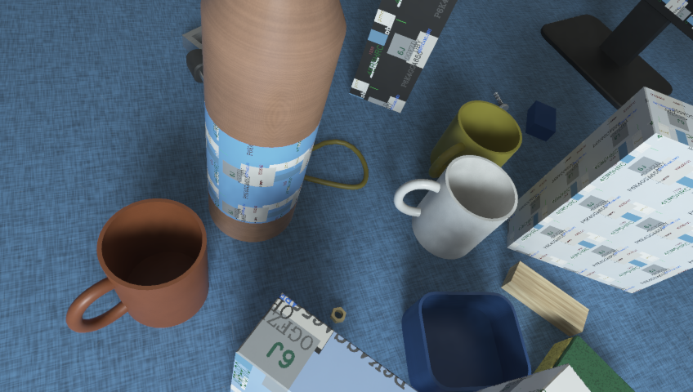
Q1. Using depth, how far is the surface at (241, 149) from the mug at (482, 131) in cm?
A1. 34.7 centimetres

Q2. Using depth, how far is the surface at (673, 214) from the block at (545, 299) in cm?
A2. 14.3 centimetres

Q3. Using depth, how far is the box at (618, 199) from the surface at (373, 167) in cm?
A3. 25.3 centimetres

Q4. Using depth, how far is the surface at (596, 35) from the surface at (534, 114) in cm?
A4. 32.8 centimetres

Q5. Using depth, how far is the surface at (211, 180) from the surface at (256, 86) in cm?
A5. 14.3 centimetres

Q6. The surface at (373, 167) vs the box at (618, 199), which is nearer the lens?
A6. The box at (618, 199)

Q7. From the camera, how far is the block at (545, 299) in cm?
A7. 45.7 centimetres

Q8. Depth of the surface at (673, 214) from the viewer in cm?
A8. 39.5 centimetres

